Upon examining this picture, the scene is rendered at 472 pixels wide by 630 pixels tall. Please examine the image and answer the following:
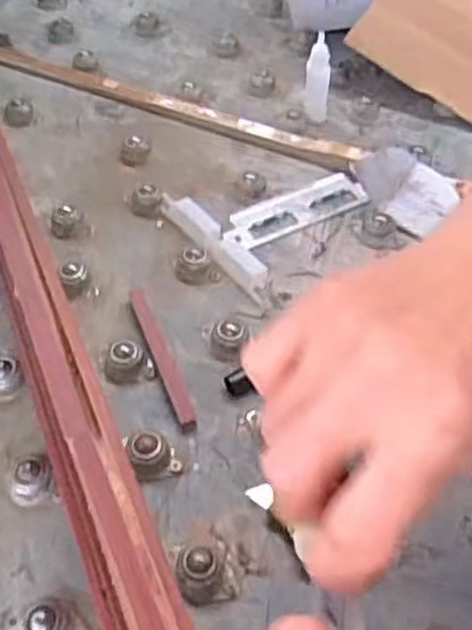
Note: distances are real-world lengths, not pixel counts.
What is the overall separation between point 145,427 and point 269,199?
0.231m

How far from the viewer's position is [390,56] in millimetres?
680

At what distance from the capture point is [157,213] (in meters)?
0.598

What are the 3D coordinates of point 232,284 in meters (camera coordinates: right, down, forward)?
(-0.003, -0.024, 0.550)

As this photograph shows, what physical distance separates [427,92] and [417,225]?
177 mm

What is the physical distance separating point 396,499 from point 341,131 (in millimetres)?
528

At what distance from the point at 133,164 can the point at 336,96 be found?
21.9cm

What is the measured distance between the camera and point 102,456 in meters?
0.317

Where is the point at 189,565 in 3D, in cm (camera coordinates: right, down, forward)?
(-2.6, 13.6, 40.7)

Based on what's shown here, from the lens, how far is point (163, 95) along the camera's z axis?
2.258ft

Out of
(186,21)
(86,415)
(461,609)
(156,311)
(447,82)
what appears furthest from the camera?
(186,21)

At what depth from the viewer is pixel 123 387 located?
49.5 cm

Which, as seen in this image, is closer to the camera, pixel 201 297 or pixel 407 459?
pixel 407 459

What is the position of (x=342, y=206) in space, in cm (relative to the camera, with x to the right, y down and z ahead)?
(9.1, -9.4, 60.8)

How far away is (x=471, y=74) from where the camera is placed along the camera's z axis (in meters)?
0.684

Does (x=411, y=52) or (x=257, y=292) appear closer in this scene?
(x=257, y=292)

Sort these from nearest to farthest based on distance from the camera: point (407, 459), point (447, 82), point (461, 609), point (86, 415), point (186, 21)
1. point (407, 459)
2. point (86, 415)
3. point (461, 609)
4. point (447, 82)
5. point (186, 21)

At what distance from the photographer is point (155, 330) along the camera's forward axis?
51.7cm

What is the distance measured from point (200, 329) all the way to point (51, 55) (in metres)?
0.407

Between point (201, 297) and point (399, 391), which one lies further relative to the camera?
point (201, 297)

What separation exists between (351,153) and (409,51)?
14.4cm

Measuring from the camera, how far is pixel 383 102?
2.292 feet

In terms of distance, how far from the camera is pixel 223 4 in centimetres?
82.2
